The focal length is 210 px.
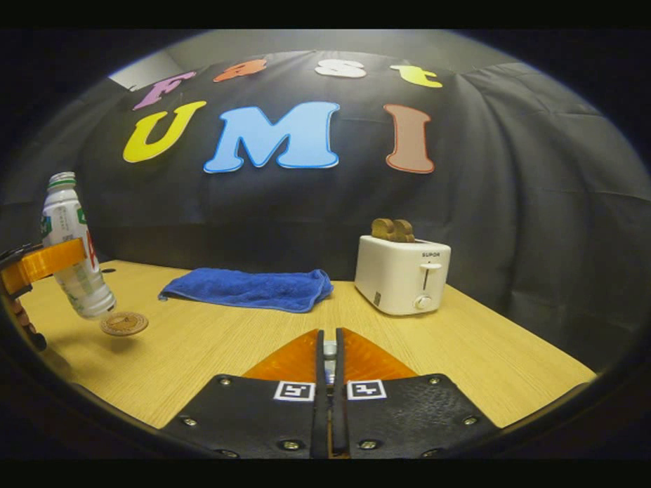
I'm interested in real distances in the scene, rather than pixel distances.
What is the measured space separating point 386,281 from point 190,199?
0.606 m

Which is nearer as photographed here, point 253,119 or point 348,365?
point 348,365

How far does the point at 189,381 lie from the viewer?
5.57 inches

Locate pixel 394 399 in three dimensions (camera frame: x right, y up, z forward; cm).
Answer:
(2.6, -6.1, 5.1)

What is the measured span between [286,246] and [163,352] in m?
0.441

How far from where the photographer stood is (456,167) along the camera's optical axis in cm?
53.3

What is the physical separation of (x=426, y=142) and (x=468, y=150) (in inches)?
6.66

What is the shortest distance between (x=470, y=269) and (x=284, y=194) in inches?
24.12

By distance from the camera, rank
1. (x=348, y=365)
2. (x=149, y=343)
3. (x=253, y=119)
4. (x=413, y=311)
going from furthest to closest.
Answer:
(x=253, y=119) → (x=413, y=311) → (x=149, y=343) → (x=348, y=365)

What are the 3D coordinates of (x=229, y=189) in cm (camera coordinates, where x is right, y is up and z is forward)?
(-26.7, 18.3, 54.2)

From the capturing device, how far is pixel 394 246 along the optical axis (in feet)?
1.240

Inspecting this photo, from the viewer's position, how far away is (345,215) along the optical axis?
563 millimetres

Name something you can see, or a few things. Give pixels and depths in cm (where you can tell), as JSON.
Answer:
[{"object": "pale wooden worktop", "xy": [230, 350], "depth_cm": 22.8}, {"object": "coaster", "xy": [124, 324]}]

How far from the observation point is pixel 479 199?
51.8 cm

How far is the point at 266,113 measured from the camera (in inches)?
19.81

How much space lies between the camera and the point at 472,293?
540 mm

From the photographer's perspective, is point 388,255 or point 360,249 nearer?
point 388,255

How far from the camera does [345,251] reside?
0.581 metres
